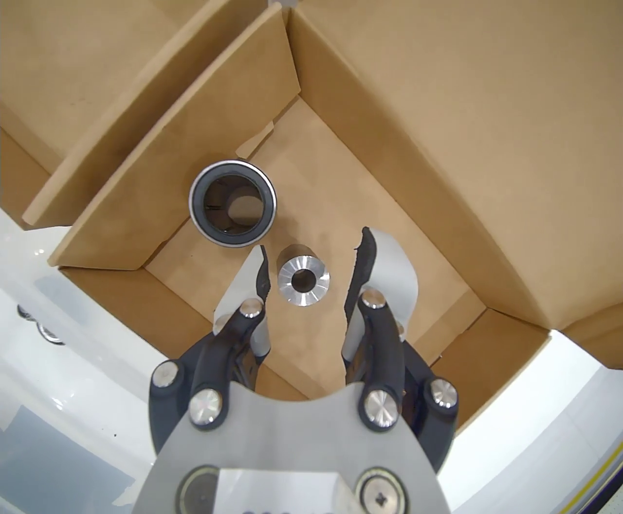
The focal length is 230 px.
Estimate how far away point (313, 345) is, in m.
0.230
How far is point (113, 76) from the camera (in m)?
0.173
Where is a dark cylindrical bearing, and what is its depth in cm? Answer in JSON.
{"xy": [232, 198], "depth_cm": 19.8}
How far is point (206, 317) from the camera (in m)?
0.213
